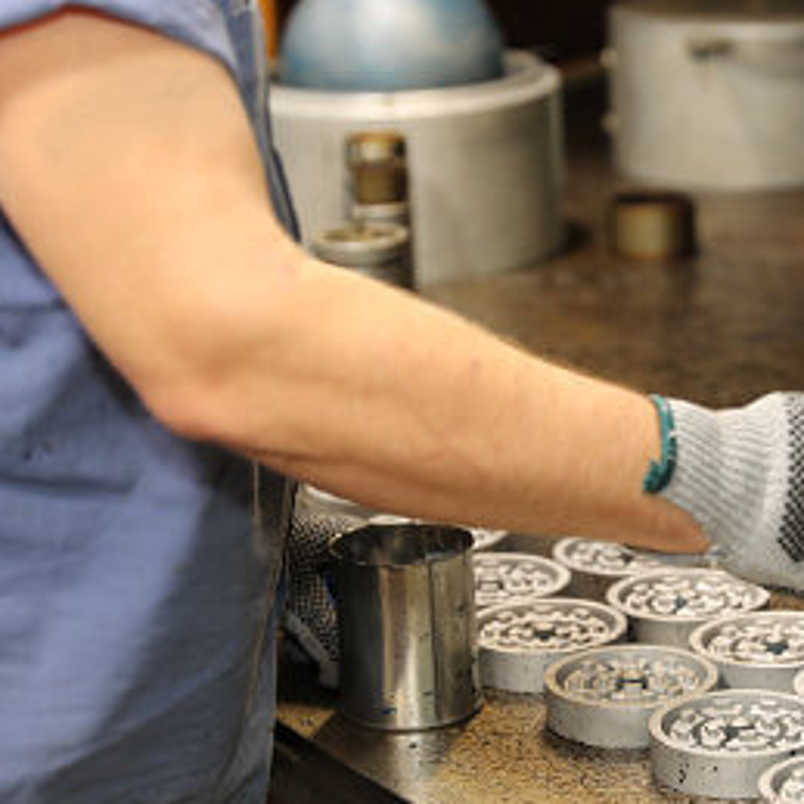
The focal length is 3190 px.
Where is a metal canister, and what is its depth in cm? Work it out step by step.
Location: (405, 625)
Edges: (395, 526), (414, 727)
Span in pixels = √((414 - 395)² + (727 - 526)²) = 202 px
True span ≈ 12.4 cm
Distance = focal length · true span / span in pixels = 3190 · 12.4 / 202 = 195.8 cm
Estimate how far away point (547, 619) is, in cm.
210.4
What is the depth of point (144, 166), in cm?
146.5
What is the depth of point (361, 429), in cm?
154.2
